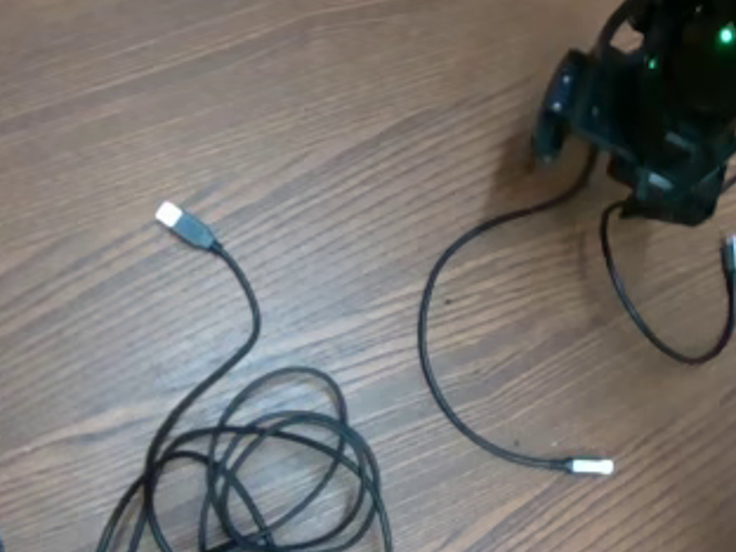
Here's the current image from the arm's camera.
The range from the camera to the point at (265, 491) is 489 millimeters.
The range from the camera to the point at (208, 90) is 559 millimeters.
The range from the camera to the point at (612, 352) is 557 millimeters.
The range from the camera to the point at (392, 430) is 514 millimeters.
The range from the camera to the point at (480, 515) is 508 millimeters.
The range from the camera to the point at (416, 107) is 585 millimeters.
